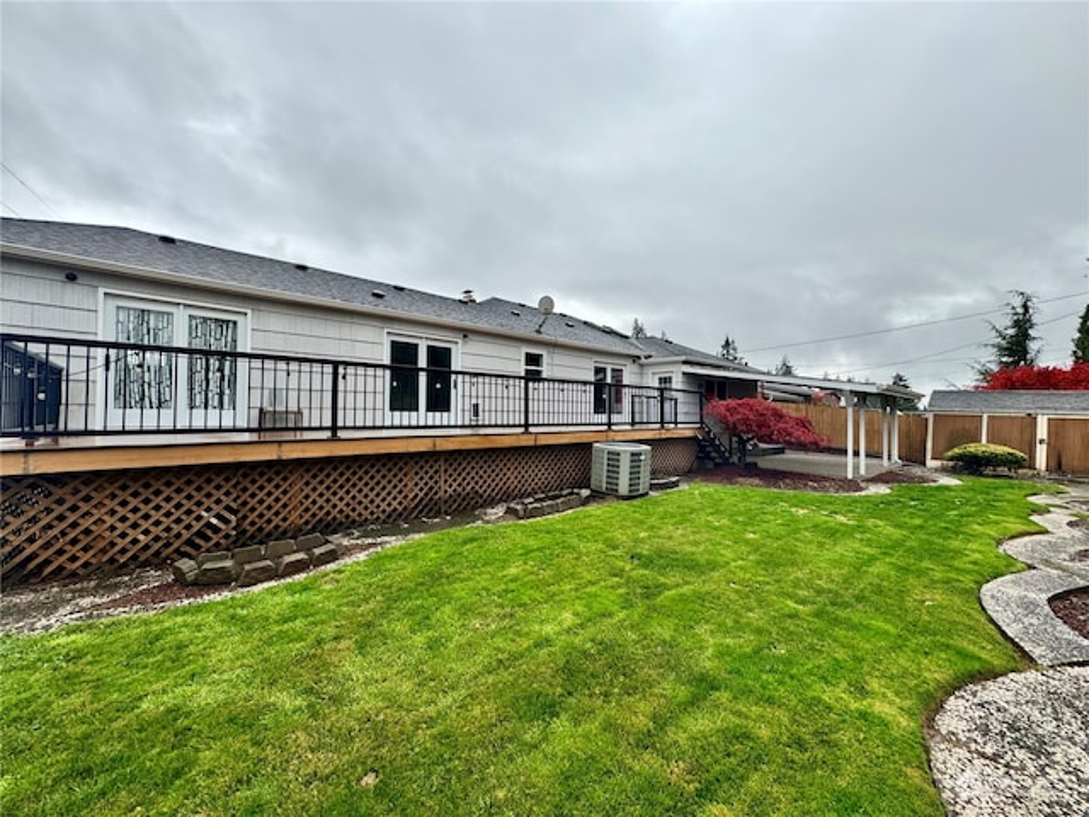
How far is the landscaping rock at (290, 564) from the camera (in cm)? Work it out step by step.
Endpoints: (275, 568), (310, 559)
Actual size ≈ 36.9 cm
Size in pixels = √((310 - 275)² + (568 - 559)²) = 36 px
Focal length ≈ 440 px
Distance from the camera = focal length · actual size / size in pixels = 440 · 36.9 / 36 = 451.0 cm
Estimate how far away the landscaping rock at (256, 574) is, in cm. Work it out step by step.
Endpoints: (237, 580), (276, 570)
Actual size ≈ 40.8 cm
Size in pixels = √((276 - 237)² + (580 - 570)²) = 40 px
Distance from the camera = focal length · actual size / size in pixels = 440 · 40.8 / 40 = 448.8 cm
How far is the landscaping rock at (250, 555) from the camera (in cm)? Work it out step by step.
Endpoints: (232, 560), (264, 549)
Actual size ≈ 35.7 cm
Size in pixels = √((264 - 232)² + (560 - 549)²) = 34 px
Distance from the camera = focal length · actual size / size in pixels = 440 · 35.7 / 34 = 462.0 cm
